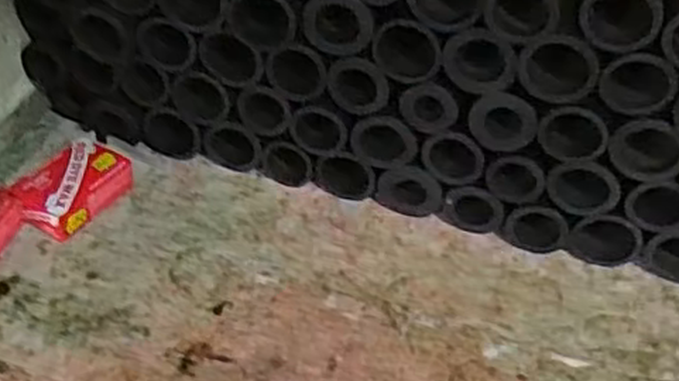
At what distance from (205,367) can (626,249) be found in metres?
0.347

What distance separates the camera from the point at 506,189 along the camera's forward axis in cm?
67.6

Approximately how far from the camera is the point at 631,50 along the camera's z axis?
1.874 ft

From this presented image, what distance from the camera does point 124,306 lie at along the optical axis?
24.62 inches

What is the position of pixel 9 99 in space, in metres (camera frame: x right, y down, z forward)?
(-0.301, -0.083, 0.736)

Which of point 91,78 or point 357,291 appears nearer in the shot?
point 357,291

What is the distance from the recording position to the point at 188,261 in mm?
666

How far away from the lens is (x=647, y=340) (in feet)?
2.079

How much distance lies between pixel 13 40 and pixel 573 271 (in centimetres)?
52.2

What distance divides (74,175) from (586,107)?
41.9cm

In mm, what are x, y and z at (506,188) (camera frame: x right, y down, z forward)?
(134, -2, 675)

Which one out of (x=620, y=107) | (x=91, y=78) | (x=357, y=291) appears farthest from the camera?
(x=91, y=78)

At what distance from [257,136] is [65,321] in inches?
8.93

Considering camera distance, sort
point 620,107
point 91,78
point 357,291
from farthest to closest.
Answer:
1. point 91,78
2. point 357,291
3. point 620,107

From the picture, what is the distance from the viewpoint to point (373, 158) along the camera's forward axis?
0.700 m

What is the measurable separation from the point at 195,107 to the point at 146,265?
0.150 metres

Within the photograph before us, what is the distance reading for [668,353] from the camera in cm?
62.6

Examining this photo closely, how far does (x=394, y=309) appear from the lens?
64.3 centimetres

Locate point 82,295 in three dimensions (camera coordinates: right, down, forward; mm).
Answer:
(-199, 82, 630)

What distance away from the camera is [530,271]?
682 mm

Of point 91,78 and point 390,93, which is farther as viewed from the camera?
point 91,78

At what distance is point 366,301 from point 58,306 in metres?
0.237

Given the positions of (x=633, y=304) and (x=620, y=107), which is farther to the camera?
(x=633, y=304)
